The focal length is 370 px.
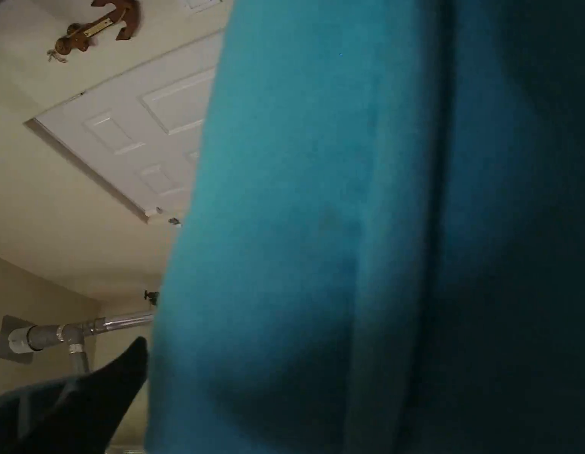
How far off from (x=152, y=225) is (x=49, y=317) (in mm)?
1231

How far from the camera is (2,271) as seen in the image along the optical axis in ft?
7.169

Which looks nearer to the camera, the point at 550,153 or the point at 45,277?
the point at 550,153

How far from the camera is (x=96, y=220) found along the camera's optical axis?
6.484 feet

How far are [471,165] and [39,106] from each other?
1632mm

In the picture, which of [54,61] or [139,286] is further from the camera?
[139,286]

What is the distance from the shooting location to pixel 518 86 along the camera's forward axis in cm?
5.2

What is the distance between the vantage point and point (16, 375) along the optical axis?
205.4 cm

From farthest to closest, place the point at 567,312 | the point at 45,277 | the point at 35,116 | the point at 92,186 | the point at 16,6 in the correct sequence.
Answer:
the point at 45,277 → the point at 92,186 → the point at 35,116 → the point at 16,6 → the point at 567,312

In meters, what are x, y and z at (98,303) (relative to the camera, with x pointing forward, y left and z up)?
(2.952, 1.647, -0.623)

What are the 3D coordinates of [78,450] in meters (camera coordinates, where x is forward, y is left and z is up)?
(0.070, 0.047, -0.049)

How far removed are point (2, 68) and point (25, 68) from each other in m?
0.087

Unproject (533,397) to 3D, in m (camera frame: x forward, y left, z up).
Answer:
(0.047, -0.034, -0.023)

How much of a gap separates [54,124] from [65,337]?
4.247 ft

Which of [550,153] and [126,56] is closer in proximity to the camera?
[550,153]

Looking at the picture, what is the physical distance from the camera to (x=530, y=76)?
5.2 centimetres

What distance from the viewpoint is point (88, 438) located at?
0.074 meters

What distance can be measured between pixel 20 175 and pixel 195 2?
46.24 inches

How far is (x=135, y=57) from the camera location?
47.06 inches

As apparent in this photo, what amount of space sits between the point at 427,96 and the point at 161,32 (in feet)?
4.292

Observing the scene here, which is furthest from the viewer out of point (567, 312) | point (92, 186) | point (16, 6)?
point (92, 186)

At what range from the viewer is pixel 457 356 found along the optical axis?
0.161ft

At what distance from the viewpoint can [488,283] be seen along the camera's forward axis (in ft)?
0.162
